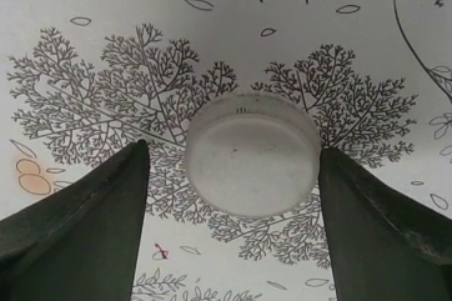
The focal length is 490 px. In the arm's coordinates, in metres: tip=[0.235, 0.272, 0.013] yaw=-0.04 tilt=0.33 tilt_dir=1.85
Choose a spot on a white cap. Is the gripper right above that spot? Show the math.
White cap: pixel (250, 154)
Spot straight below the gripper: (232, 154)
Gap right in the picture ≈ 0.006 m
Gap up in the picture ≈ 0.007 m
Picture right, in the arm's axes = (cos(yaw), sin(yaw)) = (cos(-0.04), sin(-0.04)) = (0.999, -0.040)
Picture up, in the arm's axes = (-sin(yaw), cos(yaw)) = (0.040, 0.999)
Move = gap right * picture right + gap up * picture up = 0.006 * (0.999, -0.040) + 0.007 * (0.040, 0.999) = (0.006, 0.007) m
Target = tip + move = (0.235, 0.272) + (0.006, 0.007) = (0.241, 0.279) m
Length of the move = sqrt(0.006^2 + 0.007^2) = 0.009 m
Lined up (within 0.02 m)? 0.009 < 0.02, so yes
